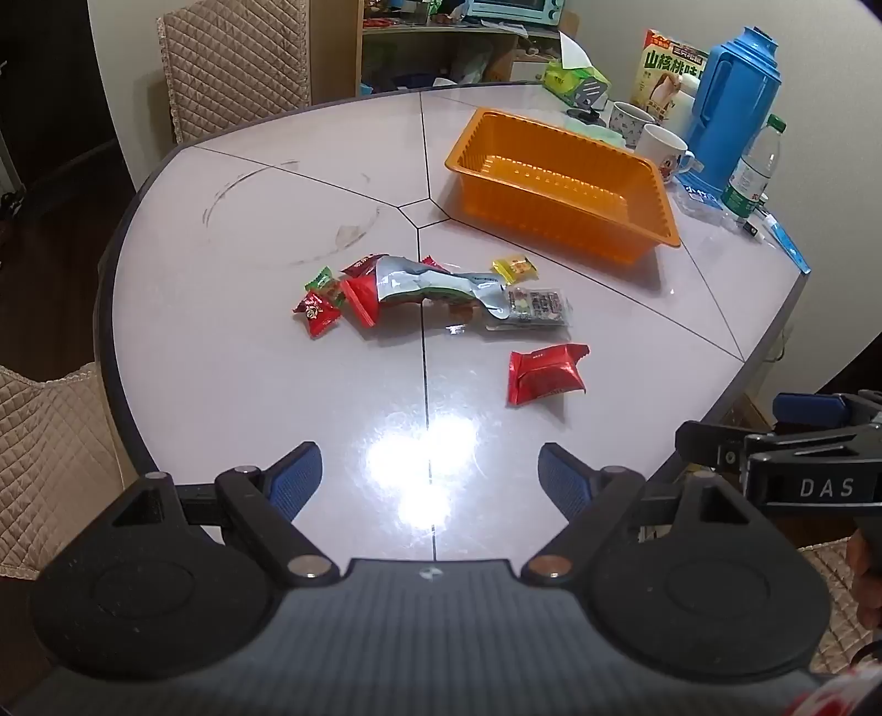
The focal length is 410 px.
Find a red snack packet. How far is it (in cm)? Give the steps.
Position in the image: (546, 371)
Opposite edges: (544, 348), (551, 394)
Span in the image = sqrt((551 - 544)**2 + (394 - 348)**2) = 47 px
Physical span ~ 3.6 cm
Distance from the camera = focal length * physical span / span in the image = 410 * 3.6 / 47 = 31.4 cm
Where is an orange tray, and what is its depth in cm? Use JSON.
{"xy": [580, 192], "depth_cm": 52.5}
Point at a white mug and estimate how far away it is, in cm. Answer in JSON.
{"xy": [660, 145], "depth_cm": 52.3}
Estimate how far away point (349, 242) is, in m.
0.414
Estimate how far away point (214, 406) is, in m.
0.295
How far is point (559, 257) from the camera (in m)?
0.436
